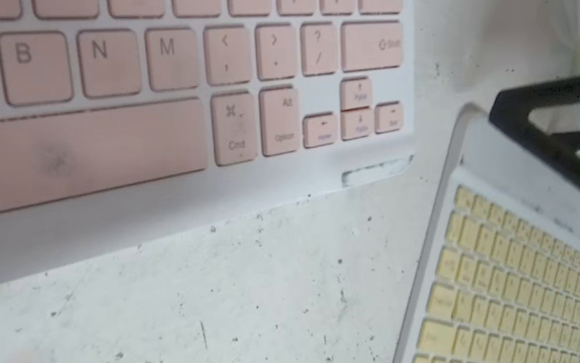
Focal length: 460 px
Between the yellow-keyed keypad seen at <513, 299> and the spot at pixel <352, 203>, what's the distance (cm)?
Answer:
16.0 cm
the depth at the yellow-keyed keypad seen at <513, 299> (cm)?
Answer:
30.6 cm
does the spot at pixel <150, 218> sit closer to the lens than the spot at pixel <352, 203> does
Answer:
yep
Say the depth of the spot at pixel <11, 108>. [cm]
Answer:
8.9 cm
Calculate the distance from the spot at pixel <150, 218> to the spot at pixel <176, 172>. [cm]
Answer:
1.3 cm
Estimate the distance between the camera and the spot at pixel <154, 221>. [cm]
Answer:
11.5 cm
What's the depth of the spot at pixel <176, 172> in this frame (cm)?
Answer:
11.7 cm
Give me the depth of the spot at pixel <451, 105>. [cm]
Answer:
24.1 cm
